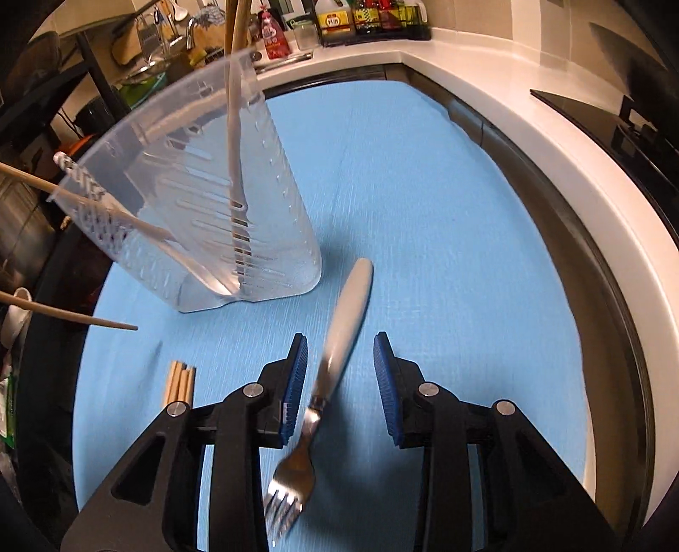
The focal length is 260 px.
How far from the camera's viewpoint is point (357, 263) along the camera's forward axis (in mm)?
179

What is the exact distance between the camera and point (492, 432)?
60mm

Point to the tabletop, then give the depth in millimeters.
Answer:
[424, 212], 203 millimeters

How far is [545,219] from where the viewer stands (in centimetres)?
21.4

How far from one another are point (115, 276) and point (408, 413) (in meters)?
0.38

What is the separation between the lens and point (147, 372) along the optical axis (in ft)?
0.57

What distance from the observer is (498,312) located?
5.75 inches

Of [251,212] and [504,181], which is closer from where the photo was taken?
[251,212]

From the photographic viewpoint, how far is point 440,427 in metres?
0.06

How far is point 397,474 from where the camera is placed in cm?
10.9

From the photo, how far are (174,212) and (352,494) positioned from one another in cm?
18.6

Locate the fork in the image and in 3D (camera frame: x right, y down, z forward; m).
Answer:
(335,352), at (-0.002, 0.043, 0.147)

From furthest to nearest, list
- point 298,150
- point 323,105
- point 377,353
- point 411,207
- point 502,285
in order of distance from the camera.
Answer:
point 323,105
point 298,150
point 411,207
point 502,285
point 377,353

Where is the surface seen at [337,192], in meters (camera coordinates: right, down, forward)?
(-0.002, -0.080, 0.235)

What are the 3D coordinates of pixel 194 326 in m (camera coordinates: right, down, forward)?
(-0.119, 0.039, 0.189)

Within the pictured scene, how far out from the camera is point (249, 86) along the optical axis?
77 millimetres

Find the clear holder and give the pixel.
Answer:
(203, 178)

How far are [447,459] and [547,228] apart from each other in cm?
27.6

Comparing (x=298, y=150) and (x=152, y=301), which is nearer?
(x=152, y=301)
